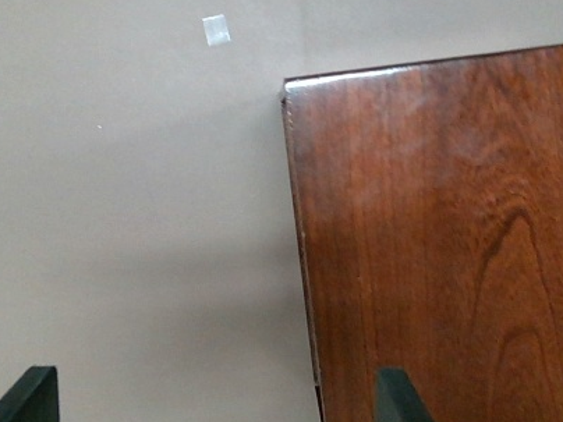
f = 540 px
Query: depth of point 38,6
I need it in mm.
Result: 555
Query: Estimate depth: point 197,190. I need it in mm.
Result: 594
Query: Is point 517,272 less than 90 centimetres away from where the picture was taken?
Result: yes
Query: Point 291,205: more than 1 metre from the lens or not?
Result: no
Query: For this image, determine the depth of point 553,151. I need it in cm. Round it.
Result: 39
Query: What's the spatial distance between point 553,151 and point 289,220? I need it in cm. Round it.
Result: 29
